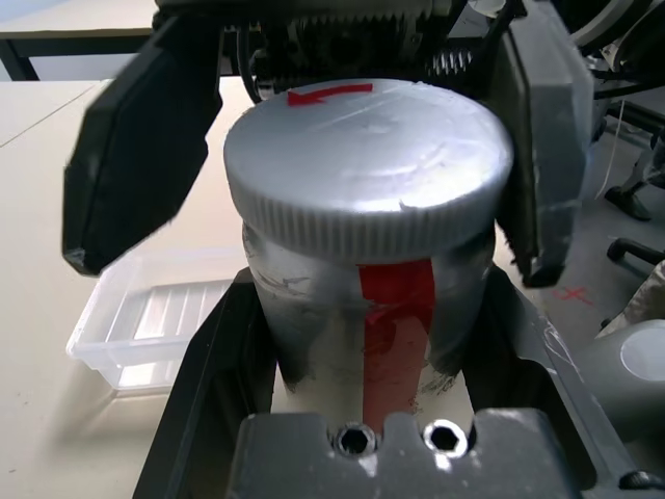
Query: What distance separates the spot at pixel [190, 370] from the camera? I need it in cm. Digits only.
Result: 8.8
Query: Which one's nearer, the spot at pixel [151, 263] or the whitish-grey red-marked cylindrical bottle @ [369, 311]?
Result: whitish-grey red-marked cylindrical bottle @ [369, 311]
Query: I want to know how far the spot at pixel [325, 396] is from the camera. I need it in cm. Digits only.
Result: 10.3
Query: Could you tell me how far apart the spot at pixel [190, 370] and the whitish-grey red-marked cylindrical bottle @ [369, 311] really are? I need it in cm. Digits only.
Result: 4.1
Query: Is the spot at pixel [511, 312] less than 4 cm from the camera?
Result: No.
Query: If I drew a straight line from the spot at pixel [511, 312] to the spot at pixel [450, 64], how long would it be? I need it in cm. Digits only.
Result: 7.4
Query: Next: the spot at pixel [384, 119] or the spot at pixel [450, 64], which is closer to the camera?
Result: spot at pixel [384, 119]
